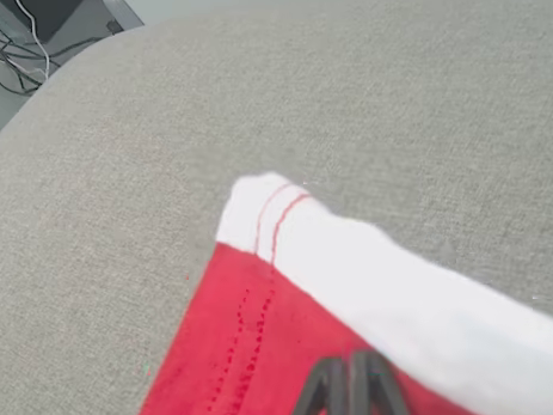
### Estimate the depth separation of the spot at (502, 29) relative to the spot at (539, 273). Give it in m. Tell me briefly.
0.092 m behind.

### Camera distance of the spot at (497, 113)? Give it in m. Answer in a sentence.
It's 0.220 m away.

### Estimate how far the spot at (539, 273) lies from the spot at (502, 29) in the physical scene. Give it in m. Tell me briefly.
Somewhere around 0.133 m.

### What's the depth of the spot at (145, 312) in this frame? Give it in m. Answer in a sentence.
It's 0.256 m away.

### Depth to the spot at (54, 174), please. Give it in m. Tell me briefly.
Close to 0.404 m.

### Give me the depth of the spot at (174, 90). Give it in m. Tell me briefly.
Somewhere near 0.386 m.

